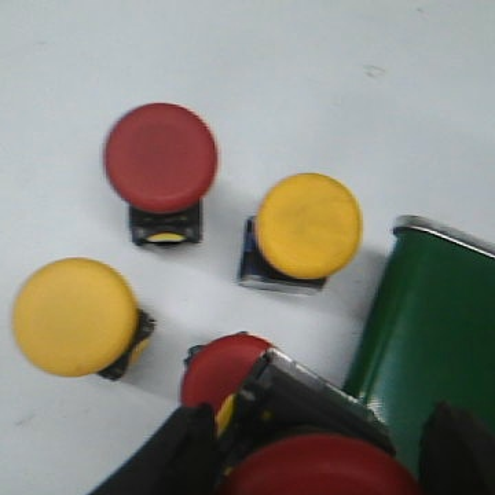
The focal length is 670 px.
**In the real world, how wide is the yellow mushroom button seen at (308,220)? Tell me briefly.**
Probably around 3.7 centimetres.

